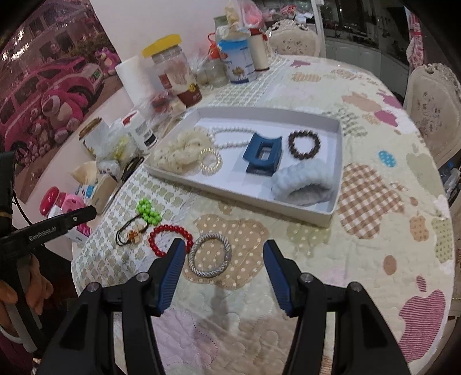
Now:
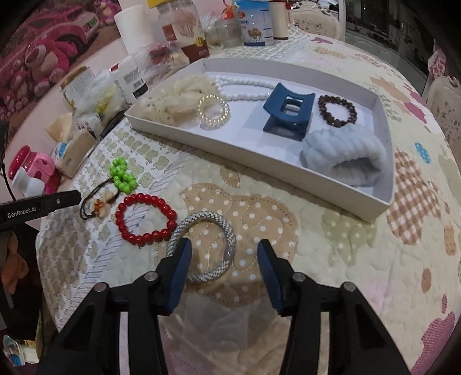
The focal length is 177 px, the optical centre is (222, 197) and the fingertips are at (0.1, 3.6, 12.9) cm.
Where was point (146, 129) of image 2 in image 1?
[162, 176]
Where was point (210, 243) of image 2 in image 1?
[215, 252]
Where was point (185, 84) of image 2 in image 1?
[186, 137]
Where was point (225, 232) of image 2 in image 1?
[224, 244]
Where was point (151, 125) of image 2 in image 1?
[167, 175]
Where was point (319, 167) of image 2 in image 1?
[279, 197]
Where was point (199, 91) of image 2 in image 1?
[198, 143]
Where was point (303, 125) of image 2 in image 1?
[272, 166]
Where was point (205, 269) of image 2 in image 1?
[213, 267]
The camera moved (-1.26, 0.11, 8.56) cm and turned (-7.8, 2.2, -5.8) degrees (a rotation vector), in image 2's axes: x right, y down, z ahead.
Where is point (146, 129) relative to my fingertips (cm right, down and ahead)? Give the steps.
Match in image 1: (162, 176)
Lens distortion: too large to triangulate
Estimated depth ~ 21.3 cm
Right of the camera ~ -10.3 cm
Down from the camera ~ -9.3 cm
From the fingertips = (right, down, depth) - fingertips = (-10.3, -9.3, 21.3) - (0.1, 3.6, 12.9) = (-10.4, -12.9, 8.4) cm
Between the fingers? no
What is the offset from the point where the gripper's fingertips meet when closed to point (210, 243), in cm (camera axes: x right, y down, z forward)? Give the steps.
Match in image 1: (215, 252)
Lens distortion: too large to triangulate
Estimated depth ~ 13.7 cm
Right of the camera = (x - centre x) * depth / focal length = (210 - 222) * 13.7 / 177 = -0.9 cm
Down from the camera = (y - centre y) * depth / focal length = (243 - 197) * 13.7 / 177 = 3.6 cm
From the fingertips = (right, down, depth) - fingertips = (-0.9, 3.6, 13.7) - (0.1, 3.6, 12.9) = (-1.0, 0.0, 0.8) cm
Between the fingers? maybe
